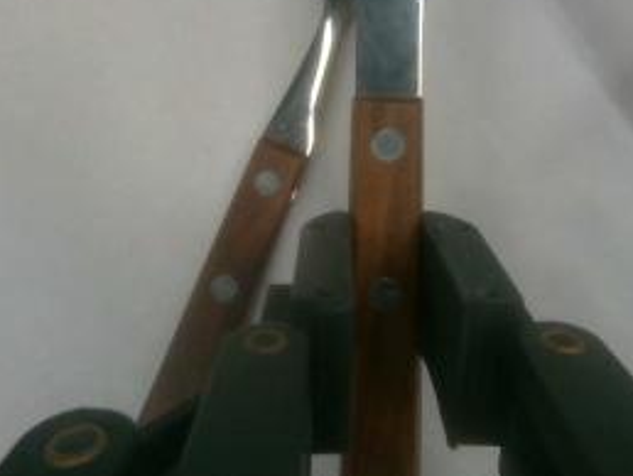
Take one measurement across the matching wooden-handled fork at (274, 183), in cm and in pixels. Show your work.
True size ~ 1.4 cm
Opposite edges: (244, 171), (297, 192)
Apparent size = sqrt((297 - 244)**2 + (192 - 171)**2) = 57 px
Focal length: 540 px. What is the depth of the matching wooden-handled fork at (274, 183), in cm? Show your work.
Distance from the camera = focal length * true size / apparent size = 540 * 1.4 / 57 = 13.3 cm
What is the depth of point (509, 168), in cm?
14.2
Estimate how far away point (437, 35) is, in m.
0.145
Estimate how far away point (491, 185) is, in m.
0.141
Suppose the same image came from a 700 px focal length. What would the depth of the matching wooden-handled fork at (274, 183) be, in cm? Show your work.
Distance from the camera = focal length * true size / apparent size = 700 * 1.4 / 57 = 17.2 cm
